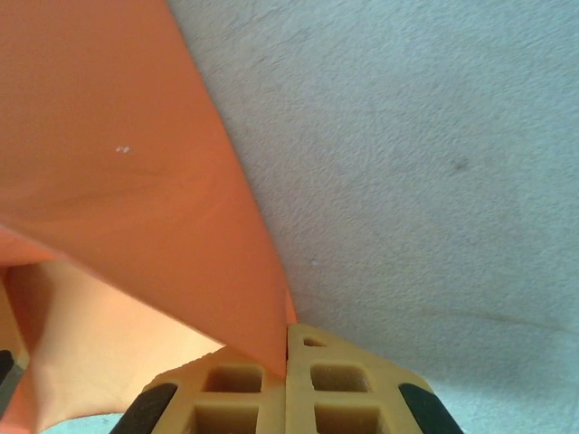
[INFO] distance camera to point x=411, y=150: 0.08 m.
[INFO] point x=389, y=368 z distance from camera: 0.07 m.
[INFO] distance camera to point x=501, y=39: 0.07 m.
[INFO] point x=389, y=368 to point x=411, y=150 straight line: 0.05 m.
